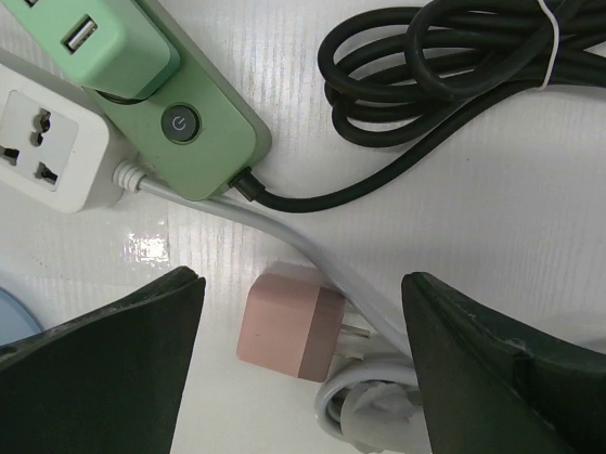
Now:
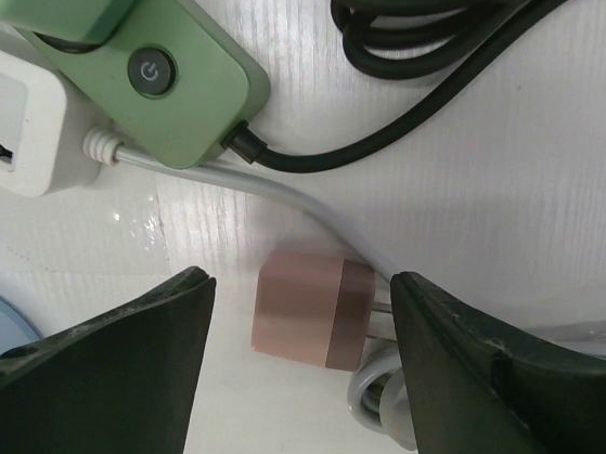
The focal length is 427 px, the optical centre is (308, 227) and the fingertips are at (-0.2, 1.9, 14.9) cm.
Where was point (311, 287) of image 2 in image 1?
[291, 308]
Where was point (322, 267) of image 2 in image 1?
[301, 291]
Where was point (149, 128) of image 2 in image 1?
[172, 166]
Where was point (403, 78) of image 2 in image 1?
[377, 146]
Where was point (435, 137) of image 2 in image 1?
[401, 192]
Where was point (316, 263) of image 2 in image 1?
[296, 288]
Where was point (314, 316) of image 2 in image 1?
[292, 333]
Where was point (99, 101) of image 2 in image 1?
[134, 141]
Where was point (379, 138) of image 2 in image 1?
[357, 189]
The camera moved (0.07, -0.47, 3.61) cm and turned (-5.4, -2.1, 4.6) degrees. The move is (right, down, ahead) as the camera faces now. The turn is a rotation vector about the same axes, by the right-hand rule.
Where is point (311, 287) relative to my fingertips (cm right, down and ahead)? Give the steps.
Same point in image 1: (291, 308)
Lens distortion: small
With the camera's turn undone = (291, 308) rotated by (5.4, 2.1, -4.6) degrees = (312, 267)
Parallax in y = 267 - 287 = -20 px
Pixels from centre = 267 - 227 = 40 px
Depth = (focal length · move down - pixels from centre · move ahead) / parallax = (427 · (-0.47) - 40 · 3.61) / (-20) = (-200.69 - 144.4) / (-20) = -345.09 / (-20) = 17.3 cm
Right of the camera = (x - centre x) · depth / focal length = (311 - 308) · 17.3 / 427 = 0.1 cm
Down from the camera = (y - centre y) · depth / focal length = (287 - 227) · 17.3 / 427 = 2.4 cm
Offset = (right, down, depth) - fingertips = (0.1, 2.4, 17.3) - (-0.2, 1.9, 14.9) = (0.3, 0.5, 2.4) cm
Would the fingertips close on that exact spot? no
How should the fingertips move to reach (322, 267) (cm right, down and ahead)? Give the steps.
Same point in image 1: (301, 291)
Lens distortion: small
With the camera's turn undone = (301, 291) rotated by (5.4, 2.1, -4.6) degrees = (320, 250)
Parallax in y = 250 - 267 = -17 px
Pixels from centre = 250 - 227 = 23 px
Depth = (focal length · move down - pixels from centre · move ahead) / parallax = (427 · (-0.47) - 23 · 3.61) / (-17) = (-200.69 - 83.03) / (-17) = -283.72 / (-17) = 16.7 cm
Right of the camera = (x - centre x) · depth / focal length = (322 - 308) · 16.7 / 427 = 0.5 cm
Down from the camera = (y - centre y) · depth / focal length = (267 - 227) · 16.7 / 427 = 1.6 cm
Offset = (right, down, depth) - fingertips = (0.5, 1.6, 16.7) - (-0.2, 1.9, 14.9) = (0.7, -0.3, 1.8) cm
Would the fingertips close on that exact spot? maybe
